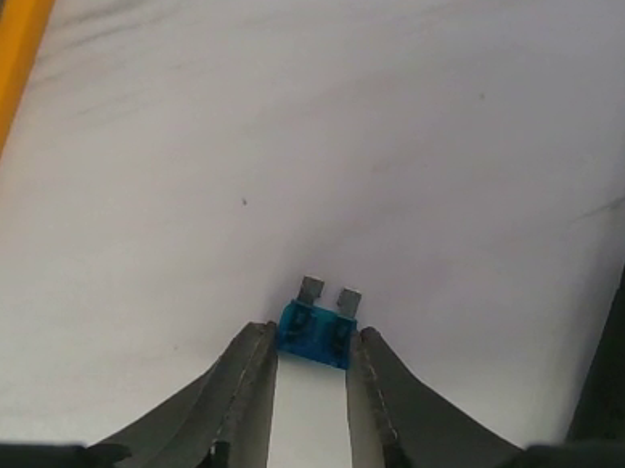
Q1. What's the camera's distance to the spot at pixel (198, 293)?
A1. Roughly 15.2 cm from the viewpoint.

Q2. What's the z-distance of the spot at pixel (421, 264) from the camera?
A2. I'd say 15.2 cm.

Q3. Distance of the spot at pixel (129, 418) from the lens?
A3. Maybe 15.7 cm.

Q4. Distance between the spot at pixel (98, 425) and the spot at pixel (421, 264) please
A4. The distance is about 9.0 cm.

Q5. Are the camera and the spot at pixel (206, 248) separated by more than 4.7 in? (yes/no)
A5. yes

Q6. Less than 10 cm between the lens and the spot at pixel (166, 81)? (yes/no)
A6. no

